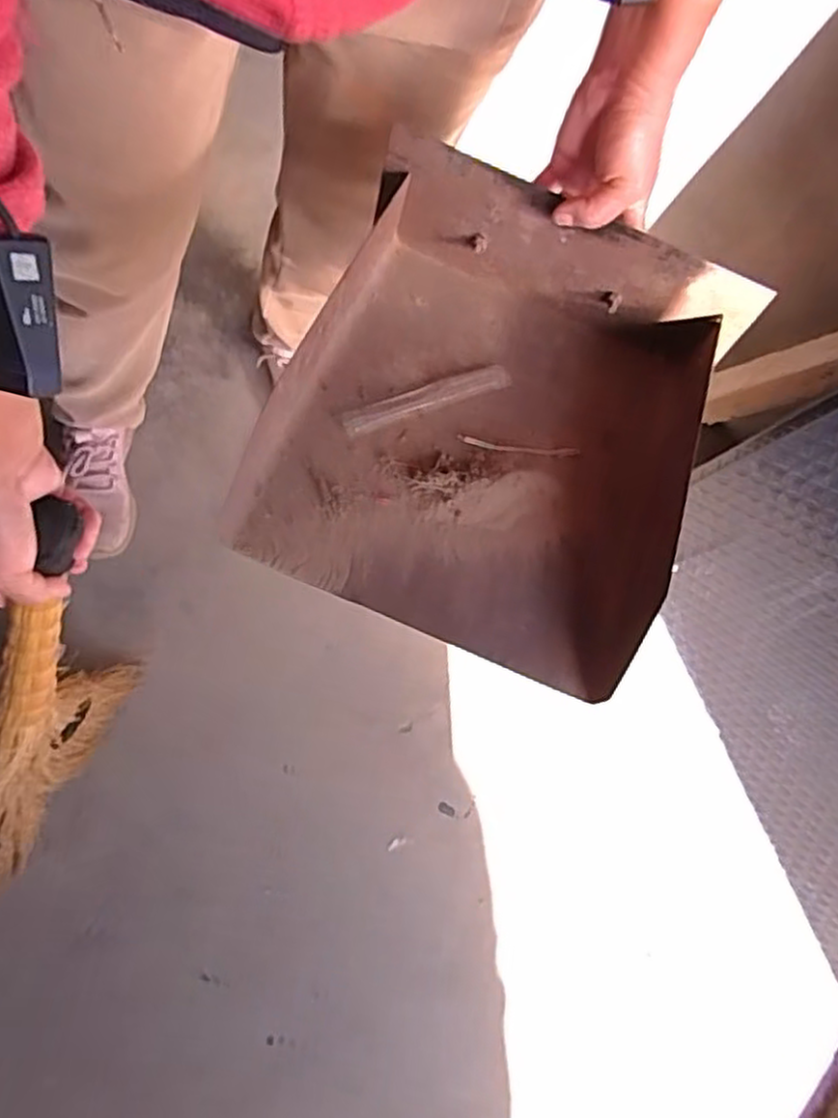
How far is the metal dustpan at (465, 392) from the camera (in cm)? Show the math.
Edges: (628, 227), (446, 643)
Actual span ~ 30.3 cm
Span in the image = sqrt((628 - 446)**2 + (643 - 227)**2) = 454 px
Focal length ~ 740 px
Distance from the camera = focal length * actual span / span in the image = 740 * 30.3 / 454 = 49.4 cm
